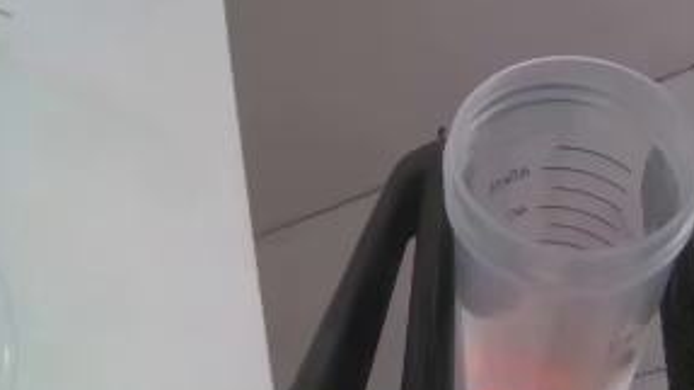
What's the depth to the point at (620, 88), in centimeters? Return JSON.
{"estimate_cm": 11.2}
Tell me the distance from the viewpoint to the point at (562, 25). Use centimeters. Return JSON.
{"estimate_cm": 109.7}
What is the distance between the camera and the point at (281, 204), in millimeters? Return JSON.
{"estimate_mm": 1376}
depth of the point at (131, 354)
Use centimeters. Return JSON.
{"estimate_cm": 35.3}
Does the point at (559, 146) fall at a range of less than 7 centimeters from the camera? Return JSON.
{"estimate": false}
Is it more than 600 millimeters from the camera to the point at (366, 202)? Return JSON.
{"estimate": true}
